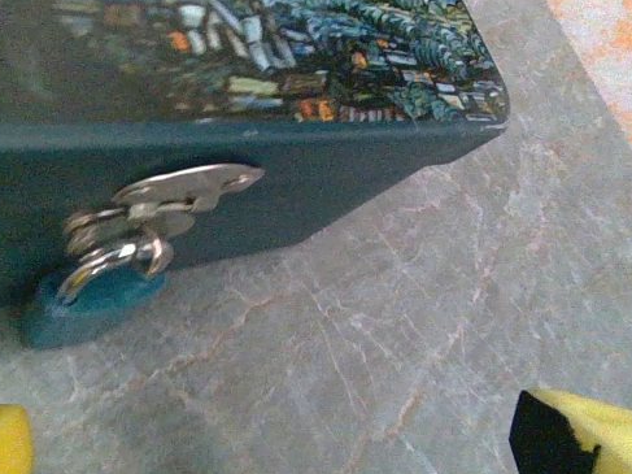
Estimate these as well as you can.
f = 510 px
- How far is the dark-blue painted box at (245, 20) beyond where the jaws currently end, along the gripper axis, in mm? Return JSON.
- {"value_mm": 11}
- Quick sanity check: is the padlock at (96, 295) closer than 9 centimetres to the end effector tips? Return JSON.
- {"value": true}
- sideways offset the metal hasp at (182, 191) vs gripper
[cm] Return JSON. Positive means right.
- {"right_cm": -1.3}
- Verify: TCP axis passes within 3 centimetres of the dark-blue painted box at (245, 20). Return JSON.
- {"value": false}
